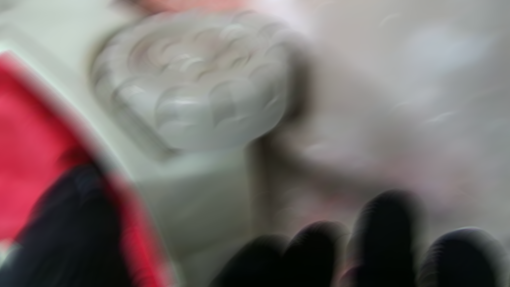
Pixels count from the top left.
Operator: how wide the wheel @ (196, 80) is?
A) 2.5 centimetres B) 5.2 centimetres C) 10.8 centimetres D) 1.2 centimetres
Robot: B
